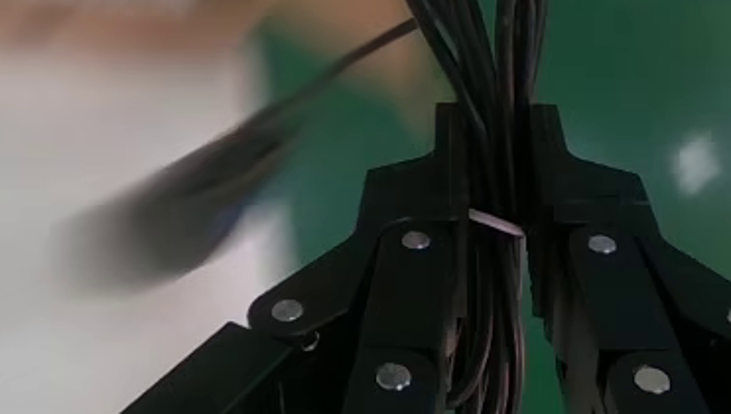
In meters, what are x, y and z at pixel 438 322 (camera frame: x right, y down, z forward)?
(0.008, 0.013, 0.098)

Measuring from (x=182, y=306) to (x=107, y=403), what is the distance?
0.145 ft

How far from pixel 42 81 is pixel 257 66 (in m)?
0.091

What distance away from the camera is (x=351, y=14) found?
40.5 cm

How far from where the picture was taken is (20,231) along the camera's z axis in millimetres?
330

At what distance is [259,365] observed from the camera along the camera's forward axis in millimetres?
94

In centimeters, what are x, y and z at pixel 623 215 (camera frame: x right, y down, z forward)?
(3.6, 0.1, 11.8)

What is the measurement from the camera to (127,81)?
35.8 centimetres

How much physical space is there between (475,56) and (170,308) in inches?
9.21

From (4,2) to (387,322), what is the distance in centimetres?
26.4

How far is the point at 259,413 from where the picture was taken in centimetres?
9.3

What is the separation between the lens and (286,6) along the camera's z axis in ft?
1.256

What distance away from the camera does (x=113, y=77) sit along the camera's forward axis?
0.355 meters

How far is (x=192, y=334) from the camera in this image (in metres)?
0.357

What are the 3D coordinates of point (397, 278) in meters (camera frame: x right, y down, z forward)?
(0.004, 0.009, 0.106)

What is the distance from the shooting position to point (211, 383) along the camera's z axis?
9.1 cm
